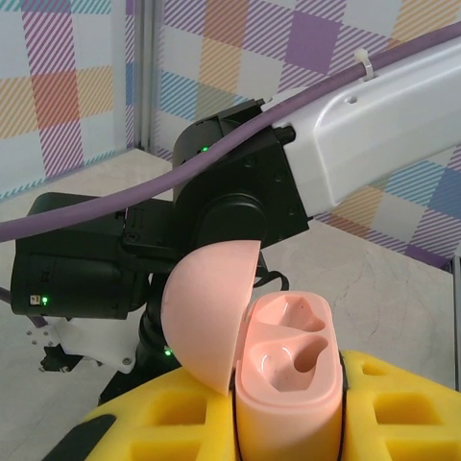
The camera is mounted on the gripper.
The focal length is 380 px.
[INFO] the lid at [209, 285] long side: 27 millimetres
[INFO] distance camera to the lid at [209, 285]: 68 millimetres
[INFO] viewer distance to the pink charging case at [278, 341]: 76 millimetres
